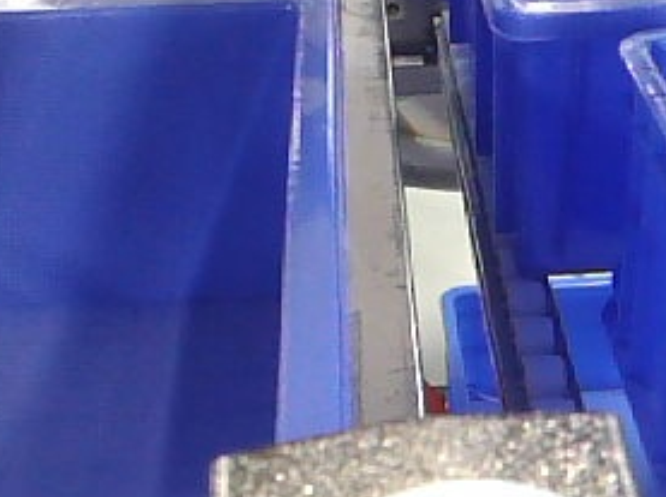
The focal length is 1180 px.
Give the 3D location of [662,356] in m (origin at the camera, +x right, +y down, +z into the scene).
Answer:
(0.148, 0.049, 0.523)

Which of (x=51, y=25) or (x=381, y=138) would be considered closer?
(x=51, y=25)

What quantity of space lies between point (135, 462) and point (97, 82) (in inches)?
6.84

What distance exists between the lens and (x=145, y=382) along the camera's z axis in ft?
1.882

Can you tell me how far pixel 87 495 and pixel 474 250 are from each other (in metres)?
0.262

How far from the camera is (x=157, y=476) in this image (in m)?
0.523

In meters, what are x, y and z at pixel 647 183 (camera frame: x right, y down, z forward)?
(0.137, -0.028, 0.509)

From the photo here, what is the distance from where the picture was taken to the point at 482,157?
0.684m

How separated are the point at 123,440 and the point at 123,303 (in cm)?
9.8

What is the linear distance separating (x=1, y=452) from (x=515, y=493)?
1.577ft

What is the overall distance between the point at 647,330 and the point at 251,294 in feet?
0.672

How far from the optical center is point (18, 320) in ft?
2.032

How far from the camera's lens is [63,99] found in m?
0.564

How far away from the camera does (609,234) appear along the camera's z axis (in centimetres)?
62.4

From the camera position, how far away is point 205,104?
563 millimetres

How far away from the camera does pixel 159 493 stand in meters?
0.515

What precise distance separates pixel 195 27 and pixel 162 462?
195 millimetres

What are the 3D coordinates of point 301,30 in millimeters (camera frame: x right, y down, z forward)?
(-13, -93, 513)

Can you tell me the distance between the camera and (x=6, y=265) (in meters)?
0.612
